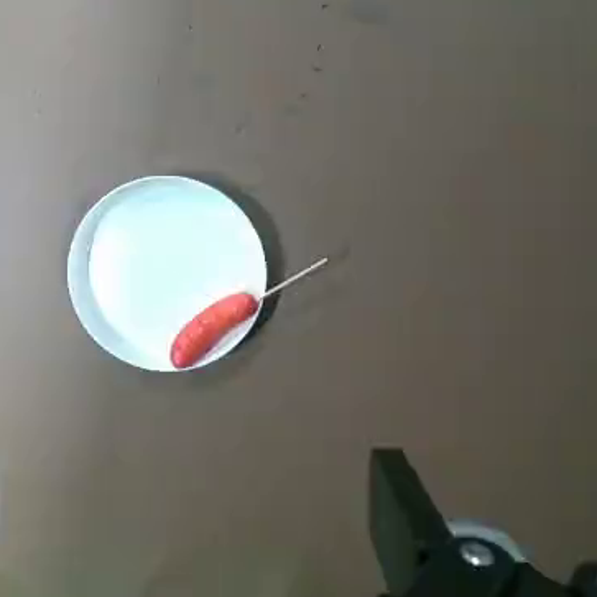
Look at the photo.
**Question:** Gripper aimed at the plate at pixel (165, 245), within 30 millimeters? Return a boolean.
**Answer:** false

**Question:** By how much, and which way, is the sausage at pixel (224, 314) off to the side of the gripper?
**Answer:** Maybe 1.0 centimeters right.

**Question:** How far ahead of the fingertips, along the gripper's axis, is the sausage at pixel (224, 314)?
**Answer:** 41.6 centimeters ahead.

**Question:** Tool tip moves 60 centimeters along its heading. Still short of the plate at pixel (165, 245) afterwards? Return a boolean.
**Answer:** false

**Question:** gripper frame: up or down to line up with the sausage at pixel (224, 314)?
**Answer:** Move down.

